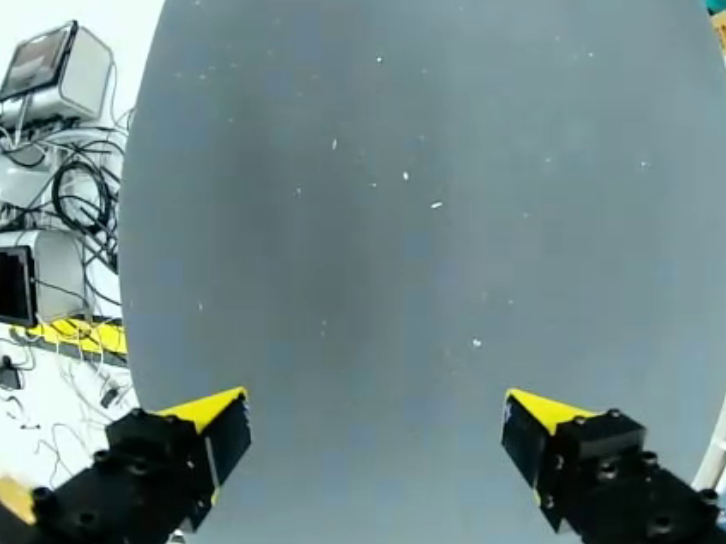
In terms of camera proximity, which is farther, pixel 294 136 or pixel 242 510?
pixel 242 510

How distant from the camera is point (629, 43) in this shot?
230 mm

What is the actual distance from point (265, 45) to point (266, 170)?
9.2cm

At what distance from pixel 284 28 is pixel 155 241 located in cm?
17.1

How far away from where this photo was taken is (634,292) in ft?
0.825

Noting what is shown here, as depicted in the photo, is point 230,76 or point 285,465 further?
point 285,465

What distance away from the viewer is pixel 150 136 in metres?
0.205

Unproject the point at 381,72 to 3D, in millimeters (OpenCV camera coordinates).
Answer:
(12, -133, 215)

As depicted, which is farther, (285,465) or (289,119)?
(285,465)

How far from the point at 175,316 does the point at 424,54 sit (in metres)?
0.248

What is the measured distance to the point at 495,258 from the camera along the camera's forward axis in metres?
0.235

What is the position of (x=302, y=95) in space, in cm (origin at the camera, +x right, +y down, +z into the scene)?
(-4.0, -11.4, 21.2)

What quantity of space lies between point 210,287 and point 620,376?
0.347m

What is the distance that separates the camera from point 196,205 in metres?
0.213

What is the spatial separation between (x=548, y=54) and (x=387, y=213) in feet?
0.631

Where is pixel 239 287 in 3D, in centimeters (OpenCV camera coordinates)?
(-7.9, 1.0, 22.1)

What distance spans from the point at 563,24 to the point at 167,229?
1.166ft

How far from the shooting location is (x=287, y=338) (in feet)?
0.744

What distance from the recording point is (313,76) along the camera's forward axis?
21.2 centimetres

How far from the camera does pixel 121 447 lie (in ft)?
0.206

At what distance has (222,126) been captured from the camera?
0.688 ft
